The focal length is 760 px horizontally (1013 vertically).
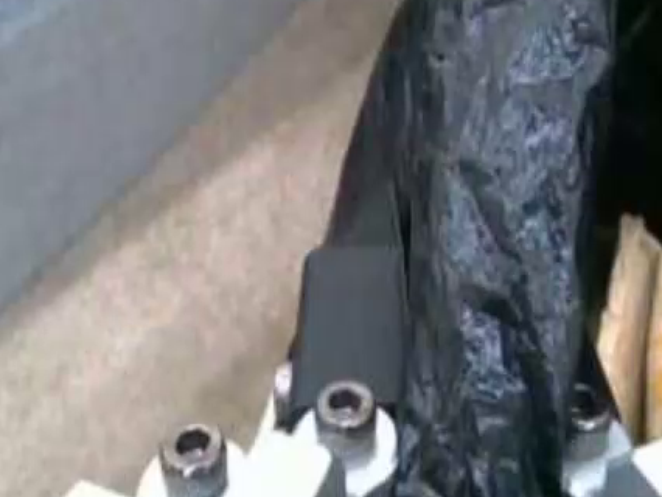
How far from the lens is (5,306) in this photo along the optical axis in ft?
1.825

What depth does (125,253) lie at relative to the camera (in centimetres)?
60.7

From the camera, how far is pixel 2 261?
0.534 metres

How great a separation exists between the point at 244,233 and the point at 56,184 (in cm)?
15.3

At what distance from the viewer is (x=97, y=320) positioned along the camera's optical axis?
0.572m

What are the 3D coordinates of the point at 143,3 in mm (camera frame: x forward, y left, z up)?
(557, 136, 135)

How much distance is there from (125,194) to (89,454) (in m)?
0.179

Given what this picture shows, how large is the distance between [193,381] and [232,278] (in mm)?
78

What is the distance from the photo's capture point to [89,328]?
1.862 feet

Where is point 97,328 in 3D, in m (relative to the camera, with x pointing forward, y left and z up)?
(0.568, 0.172, -0.044)

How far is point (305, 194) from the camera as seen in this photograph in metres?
0.665

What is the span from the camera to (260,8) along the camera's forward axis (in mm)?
706

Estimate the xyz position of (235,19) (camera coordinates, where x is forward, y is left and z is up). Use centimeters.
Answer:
(67.4, 8.4, 15.3)

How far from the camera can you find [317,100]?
0.729m

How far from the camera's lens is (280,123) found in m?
0.708
